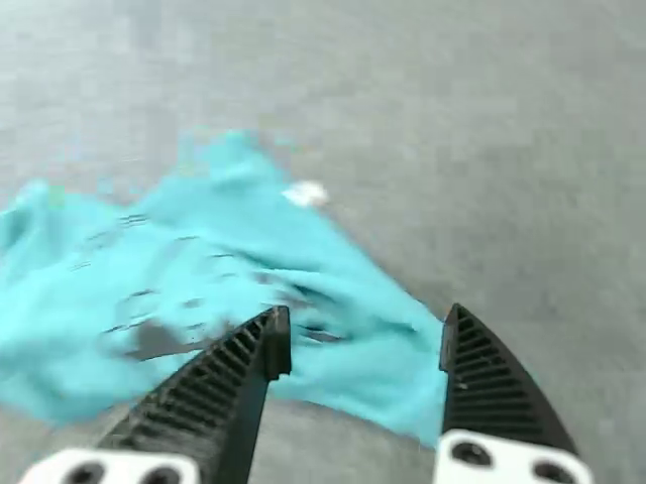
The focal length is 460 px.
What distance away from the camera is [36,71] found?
1.158 ft

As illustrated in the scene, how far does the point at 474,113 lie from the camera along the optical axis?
30.4cm

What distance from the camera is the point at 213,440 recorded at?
80 mm

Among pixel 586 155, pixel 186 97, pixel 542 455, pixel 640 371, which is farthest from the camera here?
pixel 186 97

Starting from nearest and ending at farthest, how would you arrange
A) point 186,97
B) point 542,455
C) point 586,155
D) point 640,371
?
point 542,455
point 640,371
point 586,155
point 186,97

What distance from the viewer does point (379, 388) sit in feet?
0.847

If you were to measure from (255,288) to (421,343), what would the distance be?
10.0 cm

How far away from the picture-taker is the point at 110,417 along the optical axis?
0.915 feet

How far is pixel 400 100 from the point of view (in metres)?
0.312

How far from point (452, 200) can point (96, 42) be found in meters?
0.290

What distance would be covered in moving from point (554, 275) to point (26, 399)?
12.32 inches

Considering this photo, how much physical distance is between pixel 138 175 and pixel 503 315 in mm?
253

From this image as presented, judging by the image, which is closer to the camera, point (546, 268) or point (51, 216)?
point (546, 268)

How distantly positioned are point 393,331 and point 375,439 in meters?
0.061

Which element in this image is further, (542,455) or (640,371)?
(640,371)

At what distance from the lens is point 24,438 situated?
0.924 ft

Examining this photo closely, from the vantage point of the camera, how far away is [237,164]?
0.312 metres

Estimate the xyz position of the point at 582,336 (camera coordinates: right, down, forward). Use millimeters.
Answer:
(154, 56, 262)

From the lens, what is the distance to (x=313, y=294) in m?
0.273

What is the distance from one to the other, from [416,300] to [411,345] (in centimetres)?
2.6

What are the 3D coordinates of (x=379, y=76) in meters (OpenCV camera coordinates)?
(0.046, -0.113, 0.319)

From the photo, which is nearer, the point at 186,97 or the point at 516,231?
the point at 516,231

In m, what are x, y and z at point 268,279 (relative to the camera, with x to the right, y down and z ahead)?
(-0.026, 0.025, 0.277)
